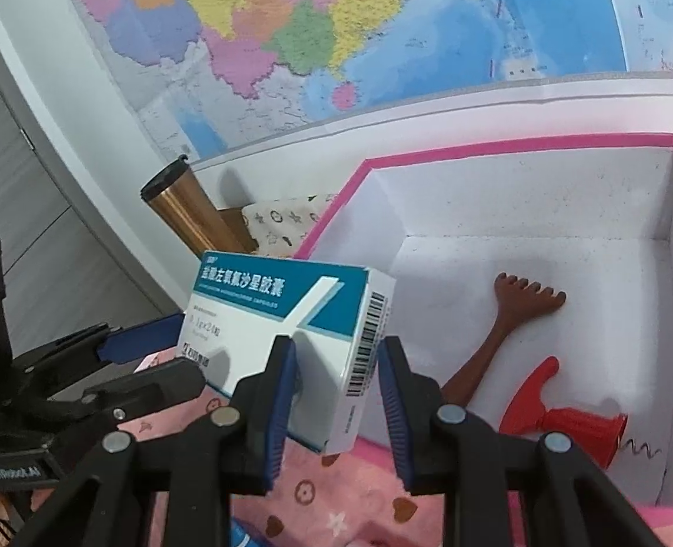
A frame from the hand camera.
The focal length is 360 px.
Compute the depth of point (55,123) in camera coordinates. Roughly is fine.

98 centimeters

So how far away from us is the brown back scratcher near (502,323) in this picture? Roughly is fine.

26 centimeters

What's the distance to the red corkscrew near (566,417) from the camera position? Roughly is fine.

18 centimeters

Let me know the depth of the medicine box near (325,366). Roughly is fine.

12 centimeters

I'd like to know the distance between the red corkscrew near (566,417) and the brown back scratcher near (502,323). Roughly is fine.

10 centimeters

